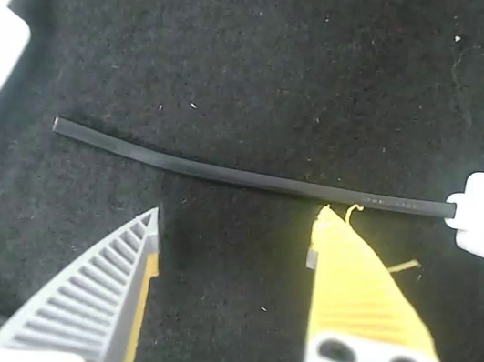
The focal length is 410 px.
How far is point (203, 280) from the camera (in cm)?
14.0
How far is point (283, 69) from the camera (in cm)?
13.6
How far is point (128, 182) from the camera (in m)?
0.13
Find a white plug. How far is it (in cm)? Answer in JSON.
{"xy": [482, 219], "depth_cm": 13.5}
